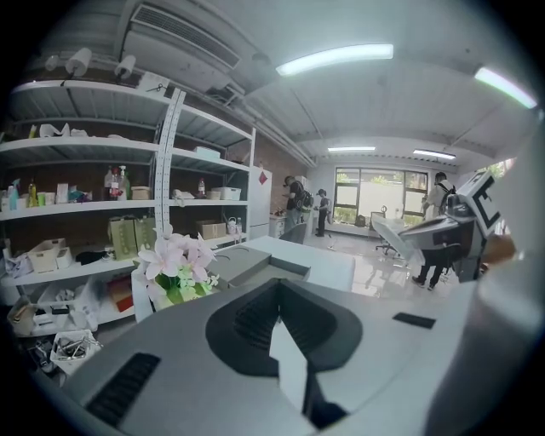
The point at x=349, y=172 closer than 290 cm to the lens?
No
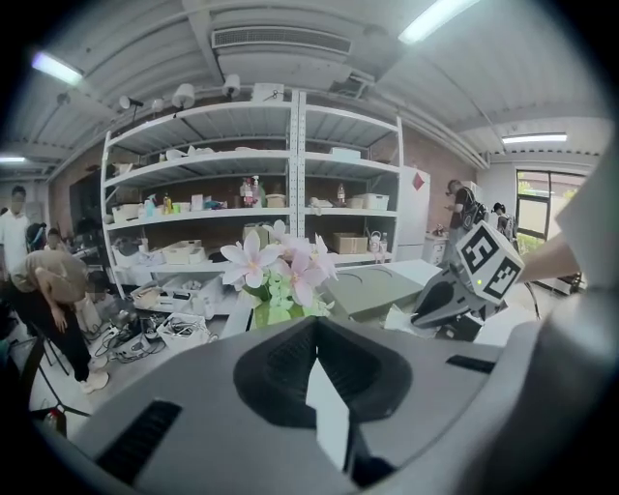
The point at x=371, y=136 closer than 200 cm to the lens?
Yes
